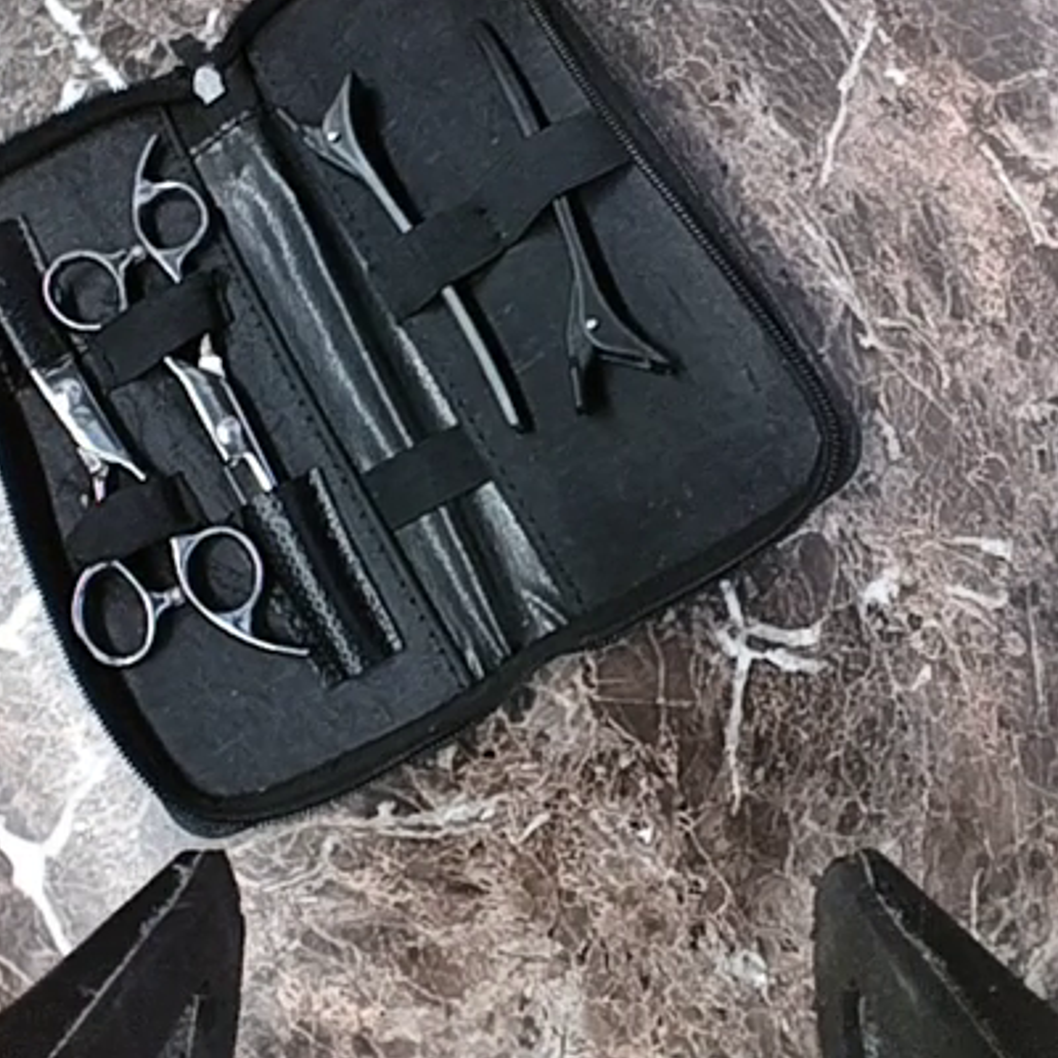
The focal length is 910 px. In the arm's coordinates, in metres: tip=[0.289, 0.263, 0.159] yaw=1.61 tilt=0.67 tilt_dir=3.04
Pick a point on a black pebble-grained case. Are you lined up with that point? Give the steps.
Black pebble-grained case: at (448, 548)
Where the gripper would land if it went straight down: (471, 753)
Error right in the image ≈ -0.007 m
Error up in the image ≈ 0.055 m
Image right, in the arm's axes = (cos(yaw), sin(yaw)) = (cos(1.61), sin(1.61)) = (-0.039, 0.999)
Image up, in the arm's axes = (-sin(yaw), cos(yaw)) = (-0.999, -0.039)
Move = error right × image right + error up × image up = -0.007 × (-0.039, 0.999) + 0.055 × (-0.999, -0.039) = (-0.055, -0.009) m
New position = tip + move = (0.289, 0.263) + (-0.055, -0.009) = (0.234, 0.254) m
Distance to move = √((-0.055)² + (-0.009)²) = 0.056 m
Lined up (within 0.02 m)? 0.056 ≥ 0.02, so no
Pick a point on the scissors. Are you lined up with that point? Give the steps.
Scissors: at (207, 379)
Where the gripper would land if it went straight down: (471, 753)
Error right in the image ≈ -0.074 m
Error up in the image ≈ 0.100 m
Image right, in the arm's axes = (cos(yaw), sin(yaw)) = (cos(1.61), sin(1.61)) = (-0.039, 0.999)
Image up, in the arm's axes = (-sin(yaw), cos(yaw)) = (-0.999, -0.039)
Move = error right × image right + error up × image up = -0.074 × (-0.039, 0.999) + 0.100 × (-0.999, -0.039) = (-0.097, -0.078) m
New position = tip + move = (0.289, 0.263) + (-0.097, -0.078) = (0.192, 0.185) m
Distance to move = √((-0.097)² + (-0.078)²) = 0.124 m
Lined up (within 0.02 m)? 0.124 ≥ 0.02, so no
